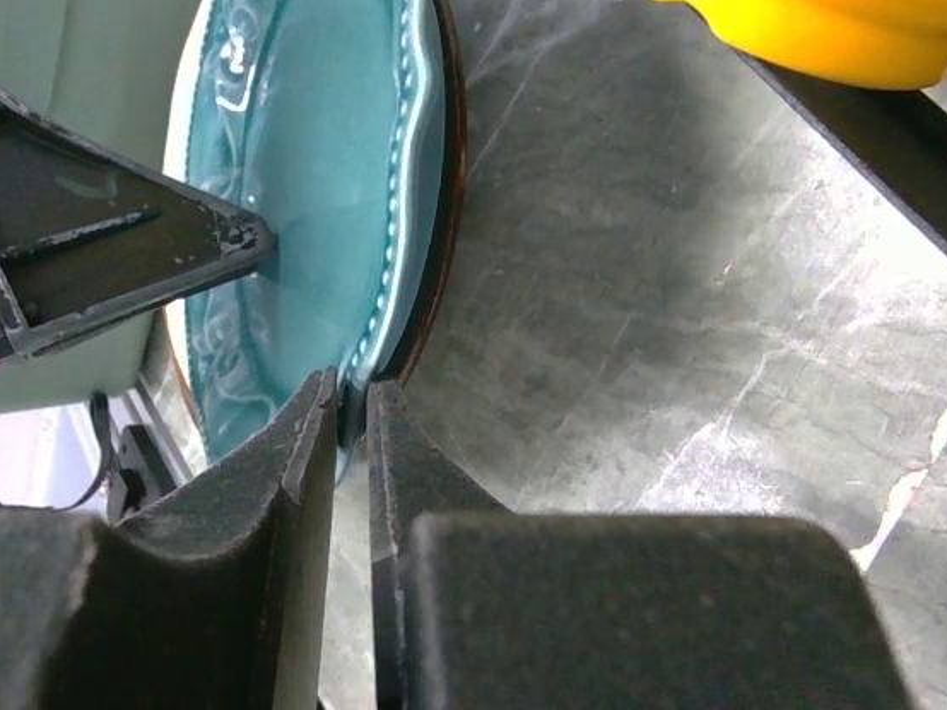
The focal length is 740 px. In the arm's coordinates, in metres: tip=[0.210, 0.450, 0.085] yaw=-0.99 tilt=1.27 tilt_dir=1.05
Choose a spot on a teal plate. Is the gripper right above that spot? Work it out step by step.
Teal plate: at (315, 137)
Going straight down, the gripper lands at: (586, 393)
Gap right in the picture ≈ -0.047 m
Gap up in the picture ≈ 0.071 m
Picture right, in the arm's axes = (cos(yaw), sin(yaw)) = (cos(-0.99), sin(-0.99)) = (0.549, -0.836)
Picture up, in the arm's axes = (-sin(yaw), cos(yaw)) = (0.836, 0.549)
Move = gap right * picture right + gap up * picture up = -0.047 * (0.549, -0.836) + 0.071 * (0.836, 0.549) = (0.034, 0.078) m
New position = tip + move = (0.210, 0.450) + (0.034, 0.078) = (0.244, 0.528) m
Length of the move = sqrt(0.034^2 + 0.078^2) = 0.085 m
Lined up (within 0.02 m)? 0.085 >= 0.02, so no
